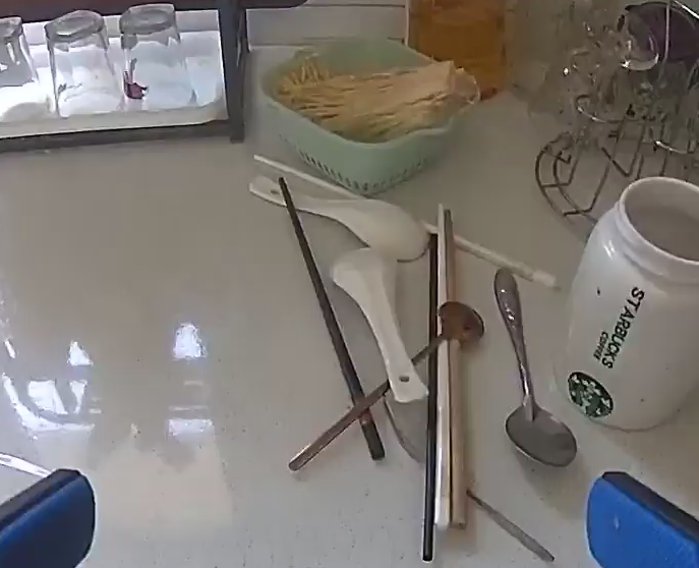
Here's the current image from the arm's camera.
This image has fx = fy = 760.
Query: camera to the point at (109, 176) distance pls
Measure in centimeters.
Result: Looks like 58.7 centimeters.
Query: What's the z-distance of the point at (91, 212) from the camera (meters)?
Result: It's 0.554 meters away.
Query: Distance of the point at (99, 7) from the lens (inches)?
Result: That's 24.2 inches.
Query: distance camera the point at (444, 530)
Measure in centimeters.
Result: Roughly 37.8 centimeters.
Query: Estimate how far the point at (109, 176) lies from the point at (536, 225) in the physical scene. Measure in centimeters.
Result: Best guess: 33.5 centimeters.
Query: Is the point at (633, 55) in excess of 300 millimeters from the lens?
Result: yes
